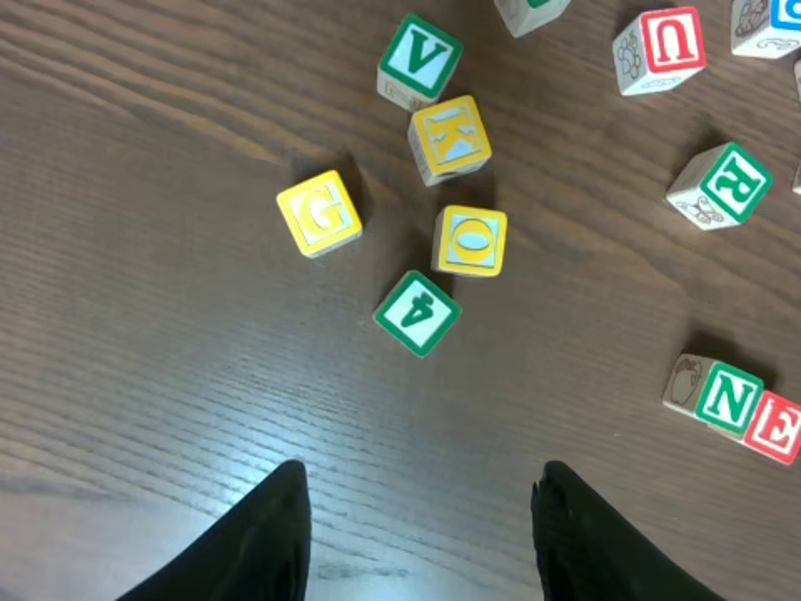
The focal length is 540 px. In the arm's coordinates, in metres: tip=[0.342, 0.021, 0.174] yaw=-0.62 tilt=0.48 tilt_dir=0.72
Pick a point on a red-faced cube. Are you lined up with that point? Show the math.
Red-faced cube: pixel (778, 426)
Going straight down, the gripper lands at: (373, 369)
Offset right in the image ≈ 0.200 m
Offset up in the image ≈ -0.026 m
Image right, in the arm's axes = (cos(yaw), sin(yaw)) = (cos(-0.62), sin(-0.62)) = (0.814, -0.581)
Image up, in the arm's axes = (-sin(yaw), cos(yaw)) = (0.581, 0.814)
Move = offset right × image right + offset up × image up = 0.200 × (0.814, -0.581) + (-0.026) × (0.581, 0.814) = (0.148, -0.137) m
Target = tip + move = (0.342, 0.021) + (0.148, -0.137) = (0.490, -0.116) m
Length of the move = √(0.148² + (-0.137)²) = 0.202 m
Lined up (within 0.02 m)? 0.202 ≥ 0.02, so no
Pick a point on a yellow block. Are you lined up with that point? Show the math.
Yellow block: pixel (322, 219)
Going straight down, the gripper lands at: (373, 369)
Offset right in the image ≈ -0.025 m
Offset up in the image ≈ 0.071 m
Image right, in the arm's axes = (cos(yaw), sin(yaw)) = (cos(-0.62), sin(-0.62)) = (0.814, -0.581)
Image up, in the arm's axes = (-sin(yaw), cos(yaw)) = (0.581, 0.814)
Move = offset right × image right + offset up × image up = -0.025 × (0.814, -0.581) + 0.071 × (0.581, 0.814) = (0.021, 0.072) m
Target = tip + move = (0.342, 0.021) + (0.021, 0.072) = (0.363, 0.093) m
Length of the move = √(0.021² + 0.072²) = 0.075 m
Lined up (within 0.02 m)? 0.075 ≥ 0.02, so no
